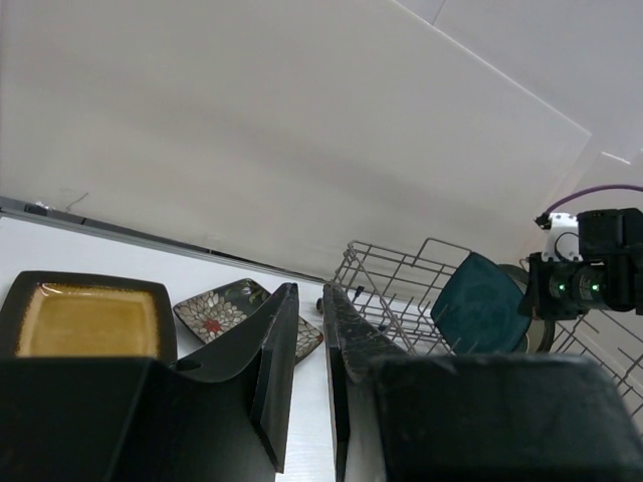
- Range to the point at (348, 308)? Round it.
- 0.11 m.
- Can you tell how far the point at (96, 183) is from the camera? Round it.
- 0.69 m.
- From this vantage point, how far off is the point at (134, 209)? Round it.
- 0.73 m.
- Which is nearer to us in this shot, the point at (345, 423) or the point at (68, 105)?
- The point at (345, 423).
- How far from the camera would you say the point at (110, 189) is? Round it.
- 0.70 m.
- How far away from the viewer does the point at (366, 246) sit? Round it.
- 0.92 m.
